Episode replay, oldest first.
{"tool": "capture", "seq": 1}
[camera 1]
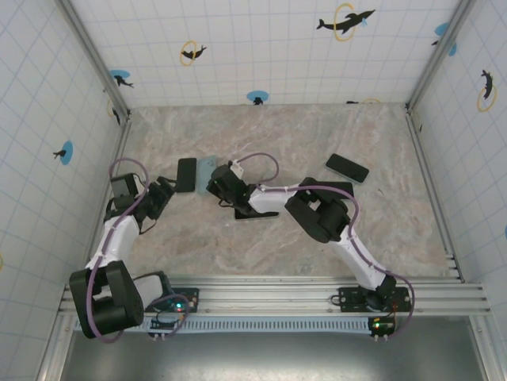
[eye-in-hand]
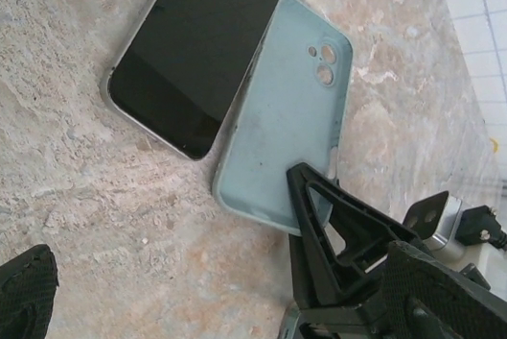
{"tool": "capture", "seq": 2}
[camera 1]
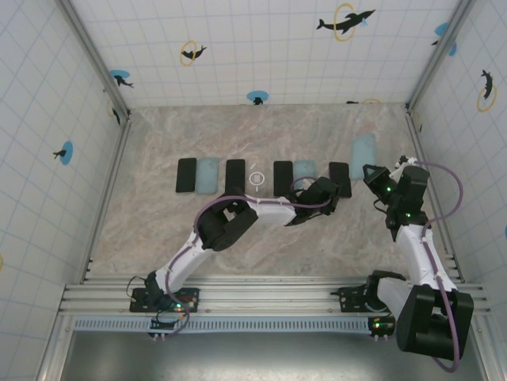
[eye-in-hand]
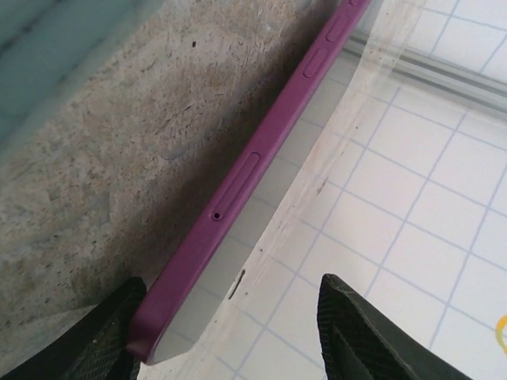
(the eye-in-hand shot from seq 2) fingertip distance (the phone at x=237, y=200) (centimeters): 3.0
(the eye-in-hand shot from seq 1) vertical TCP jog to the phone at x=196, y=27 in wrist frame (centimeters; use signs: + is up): 3.2
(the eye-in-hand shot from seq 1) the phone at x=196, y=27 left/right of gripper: left
